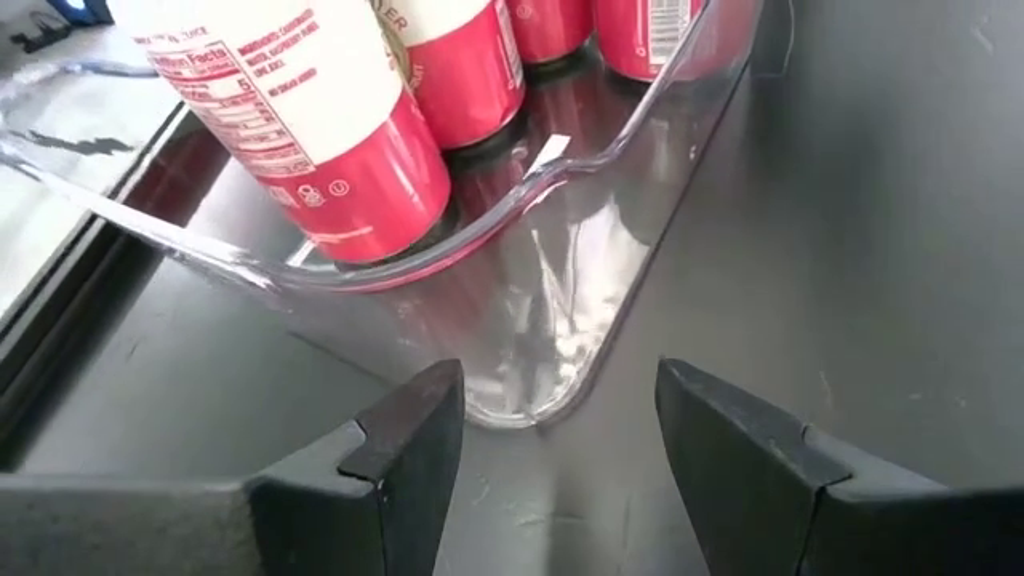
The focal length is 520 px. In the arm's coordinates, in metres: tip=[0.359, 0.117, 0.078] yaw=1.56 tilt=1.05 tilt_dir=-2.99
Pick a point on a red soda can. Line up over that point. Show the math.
Red soda can: at (308, 109)
Where the gripper would land: (608, 484)
Offset right in the picture: about -0.070 m
Offset up in the picture: about 0.091 m
Picture right, in the arm's axes = (cos(yaw), sin(yaw)) = (cos(1.56), sin(1.56)) = (0.011, 1.000)
Picture up, in the arm's axes = (-sin(yaw), cos(yaw)) = (-1.000, 0.011)
Move = offset right * picture right + offset up * picture up = -0.070 * (0.011, 1.000) + 0.091 * (-1.000, 0.011) = (-0.092, -0.069) m
Goal = tip + move = (0.359, 0.117) + (-0.092, -0.069) = (0.267, 0.048) m
Distance to move = sqrt((-0.092)^2 + (-0.069)^2) = 0.115 m
Lined up before the move (within 0.02 m)? 0.115 >= 0.02, so no
